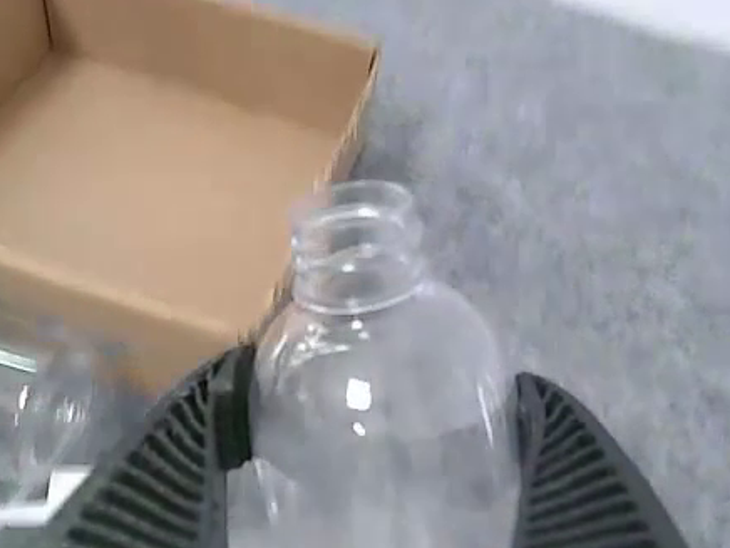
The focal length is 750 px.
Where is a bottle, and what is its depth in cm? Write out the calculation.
Pixel: (382, 444)
Edge pixels: (253, 408), (508, 408)
Size in the image = 508 - 253 = 255 px
Real size ≈ 4.1 cm
Distance from the camera = focal length · real size / size in the image = 750 · 4.1 / 255 = 12.1 cm
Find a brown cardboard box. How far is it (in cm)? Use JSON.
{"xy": [96, 146], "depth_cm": 31.9}
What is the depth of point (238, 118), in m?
0.344
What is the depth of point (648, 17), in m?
0.446
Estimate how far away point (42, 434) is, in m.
0.223
